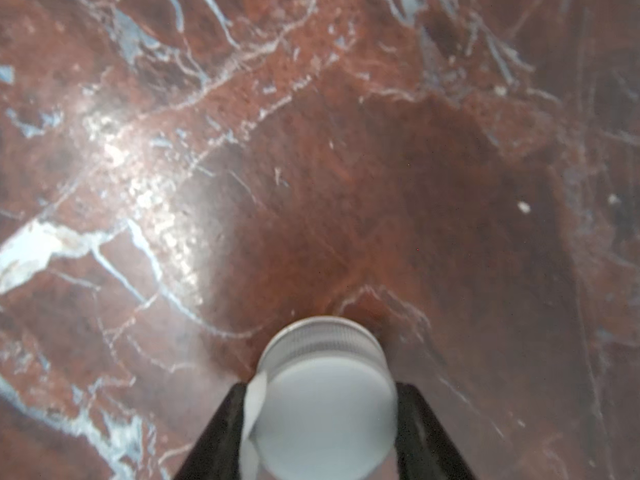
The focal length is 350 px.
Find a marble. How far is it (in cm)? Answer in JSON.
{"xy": [461, 119], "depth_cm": 8.9}
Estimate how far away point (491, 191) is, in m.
0.09
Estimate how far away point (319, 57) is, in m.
0.08
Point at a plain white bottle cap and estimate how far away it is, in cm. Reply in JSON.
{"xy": [327, 423], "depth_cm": 8.1}
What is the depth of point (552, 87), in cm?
8.9
